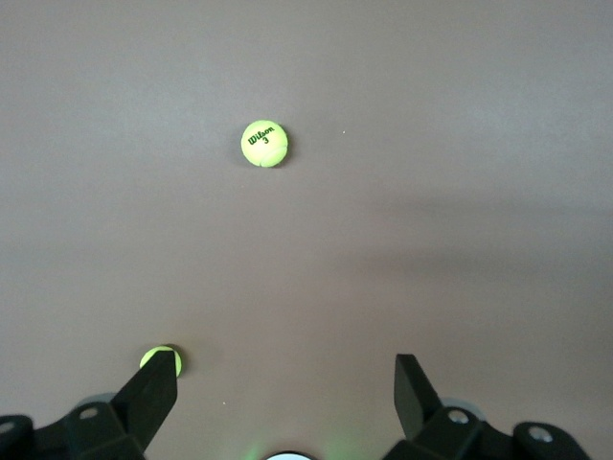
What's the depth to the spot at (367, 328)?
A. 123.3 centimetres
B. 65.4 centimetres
B. 65.4 centimetres

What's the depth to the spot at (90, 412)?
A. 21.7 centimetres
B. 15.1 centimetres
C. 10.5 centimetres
C. 10.5 centimetres

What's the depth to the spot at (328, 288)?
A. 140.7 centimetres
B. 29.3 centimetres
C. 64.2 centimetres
C. 64.2 centimetres

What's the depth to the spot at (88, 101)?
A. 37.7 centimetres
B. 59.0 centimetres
B. 59.0 centimetres

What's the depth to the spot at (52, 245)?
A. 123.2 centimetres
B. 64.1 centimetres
B. 64.1 centimetres

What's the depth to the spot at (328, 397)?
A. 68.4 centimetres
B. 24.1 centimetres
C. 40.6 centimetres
A. 68.4 centimetres

